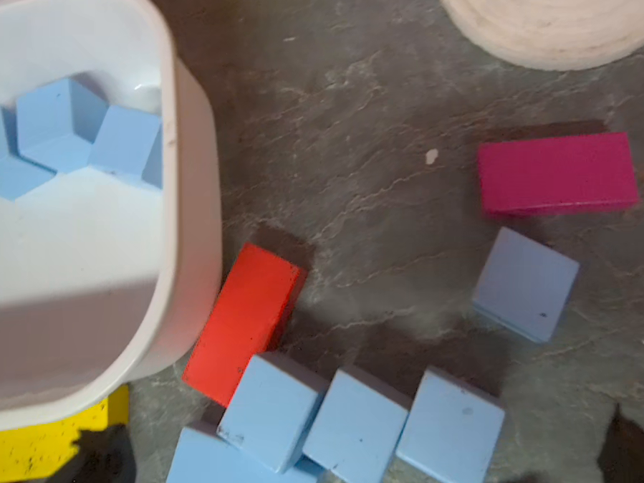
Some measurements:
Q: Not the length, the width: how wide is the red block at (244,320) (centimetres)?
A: 3.2 cm.
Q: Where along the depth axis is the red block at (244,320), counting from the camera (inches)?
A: 8.1 in.
